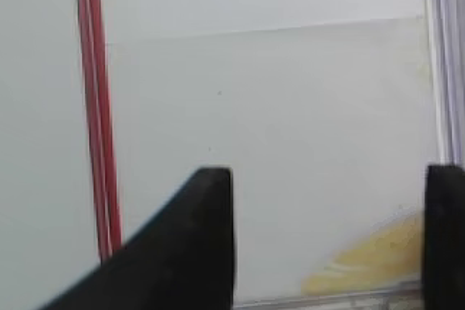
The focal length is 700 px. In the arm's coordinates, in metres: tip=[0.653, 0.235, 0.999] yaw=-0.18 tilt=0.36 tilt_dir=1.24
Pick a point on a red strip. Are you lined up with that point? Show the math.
Red strip: pixel (89, 52)
Spot straight below the gripper: (299, 105)
Gap right in the picture ≈ -0.097 m
Gap up in the picture ≈ 0.026 m
Picture right, in the arm's axes = (cos(yaw), sin(yaw)) = (cos(-0.18), sin(-0.18)) = (0.984, -0.179)
Picture up, in the arm's axes = (-sin(yaw), cos(yaw)) = (0.179, 0.984)
Move = gap right * picture right + gap up * picture up = -0.097 * (0.984, -0.179) + 0.026 * (0.179, 0.984) = (-0.091, 0.043) m
Target = tip + move = (0.653, 0.235) + (-0.091, 0.043) = (0.562, 0.278) m
Length of the move = sqrt((-0.091)^2 + 0.043^2) = 0.101 m
Lined up (within 0.02 m)? 0.101 >= 0.02, so no
